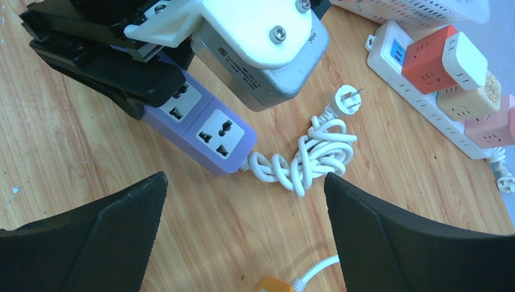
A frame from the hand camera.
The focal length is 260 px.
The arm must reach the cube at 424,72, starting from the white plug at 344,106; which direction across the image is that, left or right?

Right.

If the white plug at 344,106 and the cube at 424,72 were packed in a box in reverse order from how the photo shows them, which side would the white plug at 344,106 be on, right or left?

Right.

